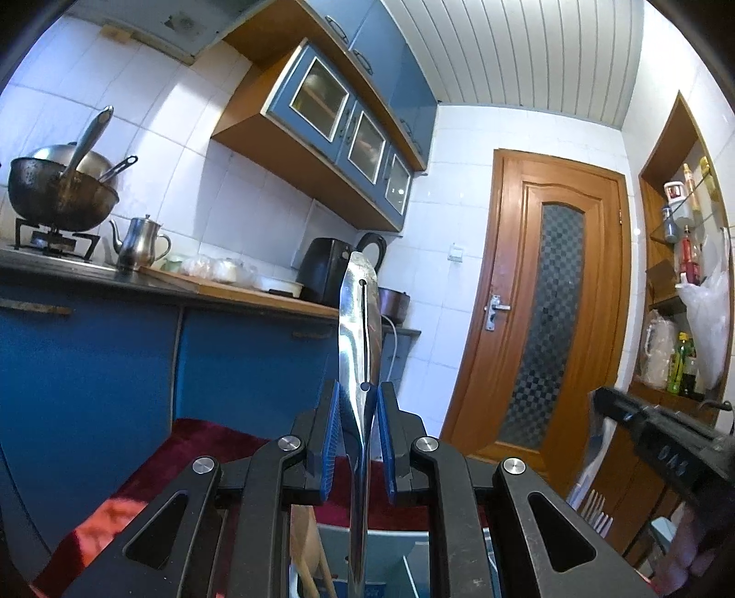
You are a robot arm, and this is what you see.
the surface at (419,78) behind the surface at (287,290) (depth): 0.25 metres
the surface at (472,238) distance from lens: 1.40 metres
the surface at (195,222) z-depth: 0.84 metres
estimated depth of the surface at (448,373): 1.40 metres
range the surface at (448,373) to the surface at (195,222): 1.33 metres
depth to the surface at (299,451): 0.07 metres
